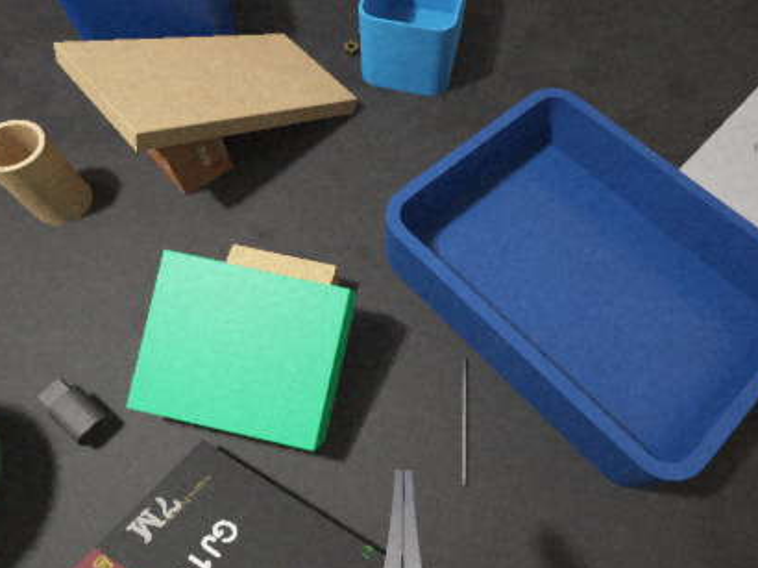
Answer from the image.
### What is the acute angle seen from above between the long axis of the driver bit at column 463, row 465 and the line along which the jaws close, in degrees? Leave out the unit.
87

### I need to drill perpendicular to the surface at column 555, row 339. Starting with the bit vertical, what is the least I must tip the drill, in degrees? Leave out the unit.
0

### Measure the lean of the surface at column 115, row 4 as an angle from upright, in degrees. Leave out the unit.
0

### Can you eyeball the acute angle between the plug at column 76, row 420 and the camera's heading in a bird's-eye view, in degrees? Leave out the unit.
49

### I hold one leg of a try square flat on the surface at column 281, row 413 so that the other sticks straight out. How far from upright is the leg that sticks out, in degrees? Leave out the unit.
21

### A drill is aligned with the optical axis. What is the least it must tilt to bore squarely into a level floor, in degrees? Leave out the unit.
28

